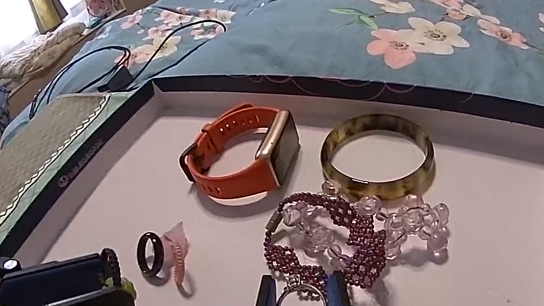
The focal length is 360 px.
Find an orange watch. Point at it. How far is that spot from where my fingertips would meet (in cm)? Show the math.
Where the fingertips would meet: pixel (302, 296), depth ≈ 12.9 cm
Orange watch: pixel (276, 156), depth ≈ 18.2 cm
Forward = object depth − fingertip depth = 18.2 − 12.9 = 5.3 cm
Right of the fingertips ≈ -1.3 cm
Down from the fingertips ≈ -5.8 cm
Distance = √(forward² + right² + down²) = √(5.3² + (-1.3)² + (-5.8)²) = 8.0 cm
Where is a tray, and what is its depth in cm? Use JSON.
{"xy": [514, 298], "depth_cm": 12.6}
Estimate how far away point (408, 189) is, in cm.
16.9
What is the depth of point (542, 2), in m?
0.570
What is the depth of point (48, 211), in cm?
19.7
